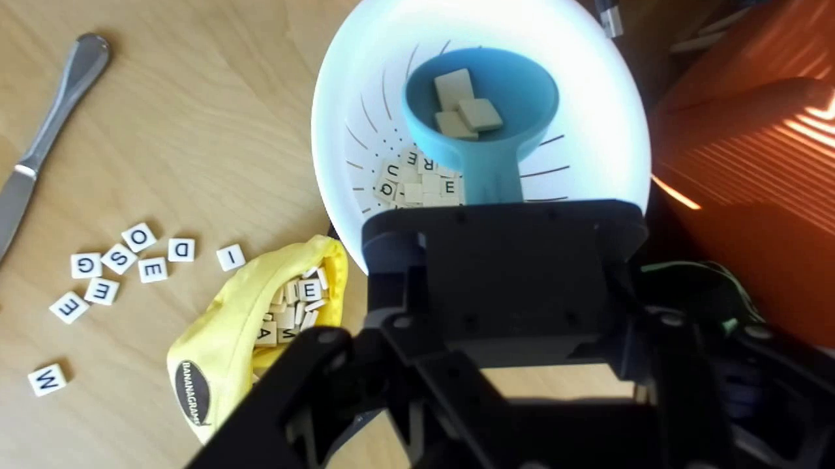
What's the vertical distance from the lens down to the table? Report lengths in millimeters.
446
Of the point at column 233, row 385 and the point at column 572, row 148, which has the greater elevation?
point at column 572, row 148
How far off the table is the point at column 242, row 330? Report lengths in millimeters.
57
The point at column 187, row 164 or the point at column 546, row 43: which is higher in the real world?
point at column 546, row 43
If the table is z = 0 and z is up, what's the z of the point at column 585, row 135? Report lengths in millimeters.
118
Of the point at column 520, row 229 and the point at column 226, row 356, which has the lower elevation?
point at column 226, row 356
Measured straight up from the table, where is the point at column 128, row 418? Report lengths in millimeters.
0
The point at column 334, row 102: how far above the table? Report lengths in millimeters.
151
